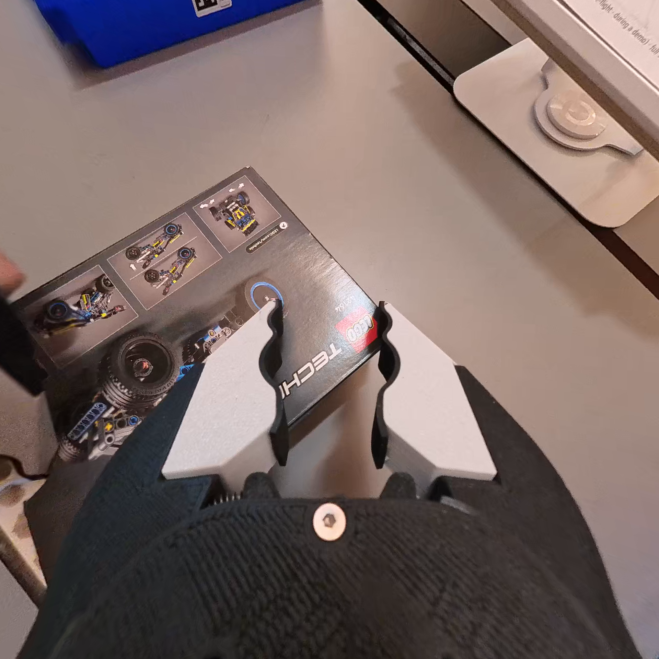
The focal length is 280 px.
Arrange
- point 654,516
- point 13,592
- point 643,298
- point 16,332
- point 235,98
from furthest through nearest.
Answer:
1. point 235,98
2. point 643,298
3. point 654,516
4. point 13,592
5. point 16,332

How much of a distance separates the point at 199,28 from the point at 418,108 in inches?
9.74

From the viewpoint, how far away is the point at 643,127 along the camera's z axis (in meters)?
0.171

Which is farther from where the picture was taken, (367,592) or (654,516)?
(654,516)

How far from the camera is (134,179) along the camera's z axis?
0.814 ft

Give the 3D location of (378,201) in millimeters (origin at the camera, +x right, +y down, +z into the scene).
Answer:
(46, -119, 257)

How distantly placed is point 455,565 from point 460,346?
201 millimetres

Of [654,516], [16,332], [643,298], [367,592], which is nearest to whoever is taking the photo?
[367,592]

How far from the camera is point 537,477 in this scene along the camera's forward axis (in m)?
0.060

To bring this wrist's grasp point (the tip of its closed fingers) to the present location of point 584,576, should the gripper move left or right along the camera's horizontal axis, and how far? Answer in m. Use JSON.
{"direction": "right", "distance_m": 0.043}

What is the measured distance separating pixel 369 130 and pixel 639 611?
43.0 cm

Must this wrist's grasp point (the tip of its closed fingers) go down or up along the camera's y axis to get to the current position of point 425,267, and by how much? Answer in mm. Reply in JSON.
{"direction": "up", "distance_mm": 39}

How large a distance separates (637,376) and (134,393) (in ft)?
1.180

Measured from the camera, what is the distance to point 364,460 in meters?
0.198

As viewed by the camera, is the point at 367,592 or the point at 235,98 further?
the point at 235,98

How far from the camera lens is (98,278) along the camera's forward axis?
0.150 m

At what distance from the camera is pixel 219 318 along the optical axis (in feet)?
0.485

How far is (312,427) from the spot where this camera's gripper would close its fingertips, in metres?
0.100

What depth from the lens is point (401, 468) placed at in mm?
70

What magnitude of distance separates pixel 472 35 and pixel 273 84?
24.6 cm

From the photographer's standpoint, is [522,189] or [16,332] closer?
[16,332]

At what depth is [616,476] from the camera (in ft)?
0.669

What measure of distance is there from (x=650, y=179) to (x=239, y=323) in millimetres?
418

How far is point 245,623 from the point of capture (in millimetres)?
39

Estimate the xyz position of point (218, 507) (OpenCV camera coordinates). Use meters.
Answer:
(-0.021, 0.033, 0.052)

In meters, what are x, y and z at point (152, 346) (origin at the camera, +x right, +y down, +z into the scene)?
(-0.091, 0.009, 0.143)

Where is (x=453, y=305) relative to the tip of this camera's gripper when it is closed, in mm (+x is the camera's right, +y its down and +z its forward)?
(104, -5, 81)
